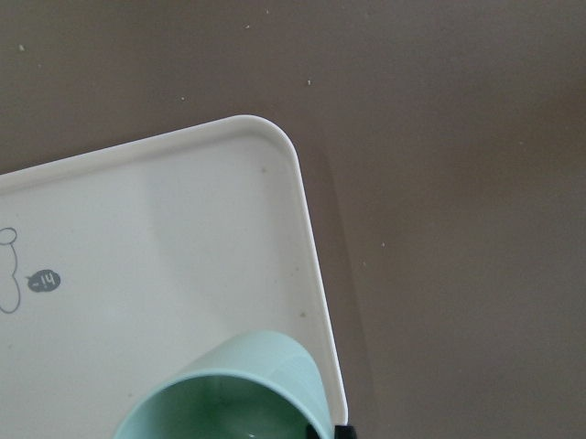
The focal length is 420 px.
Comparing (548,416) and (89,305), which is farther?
(89,305)

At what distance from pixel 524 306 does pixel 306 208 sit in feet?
0.46

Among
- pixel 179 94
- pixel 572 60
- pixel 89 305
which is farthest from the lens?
pixel 89 305

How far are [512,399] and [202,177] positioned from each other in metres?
0.23

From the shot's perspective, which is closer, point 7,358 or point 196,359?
point 196,359

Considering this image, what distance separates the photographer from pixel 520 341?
0.815ft

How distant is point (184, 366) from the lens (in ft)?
0.95

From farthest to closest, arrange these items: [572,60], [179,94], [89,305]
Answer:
[89,305], [179,94], [572,60]

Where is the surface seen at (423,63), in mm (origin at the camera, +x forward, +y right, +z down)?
(248, 76, -91)

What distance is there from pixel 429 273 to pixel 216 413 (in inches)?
5.68

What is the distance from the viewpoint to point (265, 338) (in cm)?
25.7

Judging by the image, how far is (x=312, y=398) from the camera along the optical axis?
0.657 ft

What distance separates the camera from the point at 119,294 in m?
0.30

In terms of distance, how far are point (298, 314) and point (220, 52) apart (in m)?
0.18

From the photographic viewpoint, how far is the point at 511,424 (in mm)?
253

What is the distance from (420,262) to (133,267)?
0.19m

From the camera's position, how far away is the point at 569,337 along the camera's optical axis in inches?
9.57

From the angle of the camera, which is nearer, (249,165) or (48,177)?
(249,165)

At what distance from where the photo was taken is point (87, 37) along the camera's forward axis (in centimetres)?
28.9

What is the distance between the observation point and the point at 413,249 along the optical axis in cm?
25.7

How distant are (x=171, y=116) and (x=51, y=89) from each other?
0.307 feet

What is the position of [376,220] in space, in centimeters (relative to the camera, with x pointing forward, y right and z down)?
(26.0, 5.1, 0.2)

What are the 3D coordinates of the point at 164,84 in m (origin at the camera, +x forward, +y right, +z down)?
(0.281, -0.086, -0.089)
